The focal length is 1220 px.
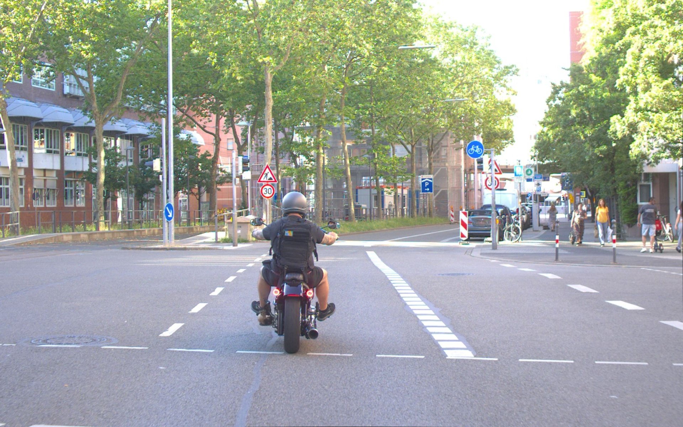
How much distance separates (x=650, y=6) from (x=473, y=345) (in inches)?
1135

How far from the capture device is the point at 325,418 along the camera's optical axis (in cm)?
859

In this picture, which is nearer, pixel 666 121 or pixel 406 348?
pixel 406 348

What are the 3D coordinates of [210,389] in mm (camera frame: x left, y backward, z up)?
(1040, -9836, -1443)

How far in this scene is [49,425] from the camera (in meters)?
8.30

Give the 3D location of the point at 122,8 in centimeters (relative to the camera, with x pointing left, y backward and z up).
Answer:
(943, -5298, 865)

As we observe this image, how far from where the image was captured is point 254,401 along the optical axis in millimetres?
9307

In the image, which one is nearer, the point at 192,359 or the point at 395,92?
the point at 192,359

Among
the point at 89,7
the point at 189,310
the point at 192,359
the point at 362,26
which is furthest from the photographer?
the point at 362,26

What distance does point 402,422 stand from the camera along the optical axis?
855cm

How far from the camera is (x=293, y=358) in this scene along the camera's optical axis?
37.8ft

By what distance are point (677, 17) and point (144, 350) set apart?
97.8 ft

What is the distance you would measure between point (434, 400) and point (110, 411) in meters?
2.45

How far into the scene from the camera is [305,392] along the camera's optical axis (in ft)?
32.0

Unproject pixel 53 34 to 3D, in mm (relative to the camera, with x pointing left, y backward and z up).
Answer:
(13792, -58905, 8374)

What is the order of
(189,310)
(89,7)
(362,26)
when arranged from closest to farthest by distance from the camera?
1. (189,310)
2. (89,7)
3. (362,26)

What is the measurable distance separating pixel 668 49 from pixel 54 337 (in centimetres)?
2780

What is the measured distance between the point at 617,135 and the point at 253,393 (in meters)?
32.1

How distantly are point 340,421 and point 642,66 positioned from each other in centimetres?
3166

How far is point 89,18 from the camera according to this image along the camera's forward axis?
51.5m

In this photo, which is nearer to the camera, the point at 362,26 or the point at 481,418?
the point at 481,418

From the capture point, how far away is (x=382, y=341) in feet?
43.3

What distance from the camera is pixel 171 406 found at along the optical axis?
9.05m
